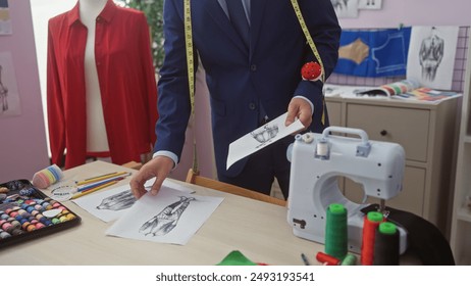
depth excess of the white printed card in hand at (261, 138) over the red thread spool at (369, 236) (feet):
0.7
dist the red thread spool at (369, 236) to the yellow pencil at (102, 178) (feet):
2.8
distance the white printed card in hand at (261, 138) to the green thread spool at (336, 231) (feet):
1.0
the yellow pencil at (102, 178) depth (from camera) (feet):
6.5
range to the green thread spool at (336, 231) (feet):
4.8
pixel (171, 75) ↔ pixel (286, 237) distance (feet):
2.0
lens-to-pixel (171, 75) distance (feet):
6.4
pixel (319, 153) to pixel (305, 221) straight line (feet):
0.5
